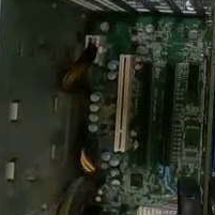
How far away does the spot at pixel (59, 76) sit from the point where this was shot? approximately 345 millimetres
What's the camera depth reading for the motherboard at (146, 128)? approximately 375 millimetres
How far is the spot at pixel (150, 69) away from the motherboard at (146, 128)? approximately 53 millimetres
Please tell me the depth of the spot at pixel (150, 69) as seen from the camera. approximately 369 millimetres
